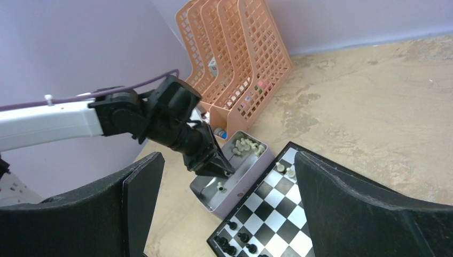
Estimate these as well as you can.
[request] Looking at this frame, how far are the fingertips from the toppled white pawn at x=280, y=168? In centimeters, please. Number only.
[reply] 36.6
[request] What's the remaining forward stroke to the board at x=268, y=214? In centimeters, please. Number only.
[reply] 7.4
